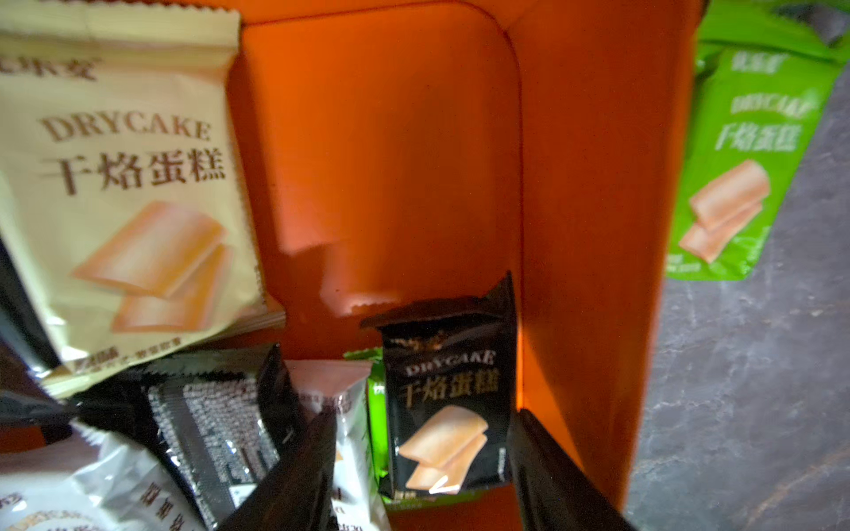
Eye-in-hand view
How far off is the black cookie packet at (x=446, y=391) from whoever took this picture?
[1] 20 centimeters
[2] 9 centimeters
2
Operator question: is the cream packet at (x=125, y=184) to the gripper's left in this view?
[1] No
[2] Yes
2
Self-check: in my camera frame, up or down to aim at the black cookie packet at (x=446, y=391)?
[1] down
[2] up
2
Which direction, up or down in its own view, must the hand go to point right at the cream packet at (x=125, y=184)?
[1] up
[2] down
1
